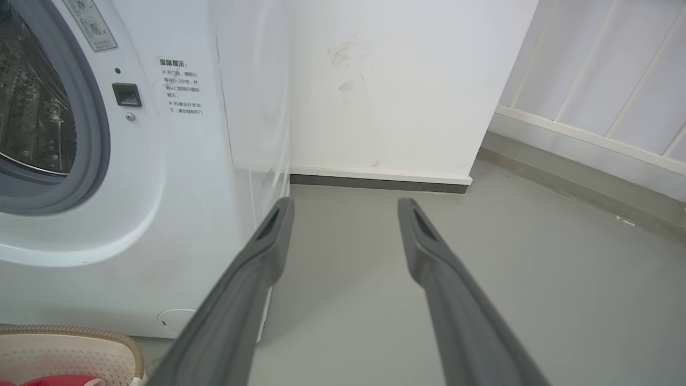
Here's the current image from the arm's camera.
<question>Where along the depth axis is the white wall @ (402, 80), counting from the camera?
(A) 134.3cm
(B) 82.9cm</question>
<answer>B</answer>
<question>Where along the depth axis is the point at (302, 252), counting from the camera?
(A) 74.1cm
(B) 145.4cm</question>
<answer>A</answer>
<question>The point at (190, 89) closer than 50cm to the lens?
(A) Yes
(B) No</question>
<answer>A</answer>
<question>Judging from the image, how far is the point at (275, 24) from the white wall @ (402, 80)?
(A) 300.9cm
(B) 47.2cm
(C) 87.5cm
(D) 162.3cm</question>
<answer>B</answer>
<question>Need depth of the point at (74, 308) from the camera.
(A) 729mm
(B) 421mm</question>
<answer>B</answer>
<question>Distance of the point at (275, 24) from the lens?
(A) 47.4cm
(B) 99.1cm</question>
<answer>A</answer>
